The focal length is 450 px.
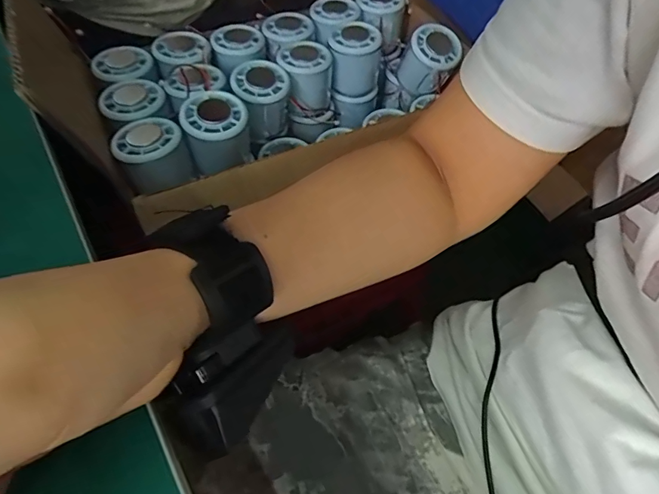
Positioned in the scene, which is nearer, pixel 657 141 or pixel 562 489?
pixel 657 141

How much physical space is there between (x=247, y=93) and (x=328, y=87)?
0.322ft

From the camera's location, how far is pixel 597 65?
0.724 ft

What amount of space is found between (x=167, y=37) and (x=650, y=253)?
472mm

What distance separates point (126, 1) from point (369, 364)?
1.761ft

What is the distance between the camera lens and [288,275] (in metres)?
0.220

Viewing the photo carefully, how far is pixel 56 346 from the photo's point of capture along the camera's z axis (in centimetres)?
13.0

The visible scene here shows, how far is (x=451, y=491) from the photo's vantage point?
324mm

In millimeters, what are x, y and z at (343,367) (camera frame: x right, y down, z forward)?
(12, 103, 383)

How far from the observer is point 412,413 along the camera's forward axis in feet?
1.145

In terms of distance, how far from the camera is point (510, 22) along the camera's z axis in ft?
0.787

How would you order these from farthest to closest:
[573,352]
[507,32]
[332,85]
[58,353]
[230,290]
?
[332,85]
[573,352]
[507,32]
[230,290]
[58,353]

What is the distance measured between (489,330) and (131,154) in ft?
1.041

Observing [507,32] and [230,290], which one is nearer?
[230,290]

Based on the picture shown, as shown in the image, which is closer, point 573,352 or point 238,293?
point 238,293

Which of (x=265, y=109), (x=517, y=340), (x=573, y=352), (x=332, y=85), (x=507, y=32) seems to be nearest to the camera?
(x=507, y=32)

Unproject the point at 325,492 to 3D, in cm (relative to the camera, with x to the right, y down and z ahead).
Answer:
(-0.3, 17.6, 32.3)

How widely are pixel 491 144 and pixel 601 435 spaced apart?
17.7 centimetres

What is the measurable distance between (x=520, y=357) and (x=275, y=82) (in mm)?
328

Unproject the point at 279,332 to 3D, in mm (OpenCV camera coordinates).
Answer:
(-26, 43, 228)

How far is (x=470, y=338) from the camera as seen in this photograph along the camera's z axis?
351 millimetres

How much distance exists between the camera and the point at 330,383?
1.212 ft

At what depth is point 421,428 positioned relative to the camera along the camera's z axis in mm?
344
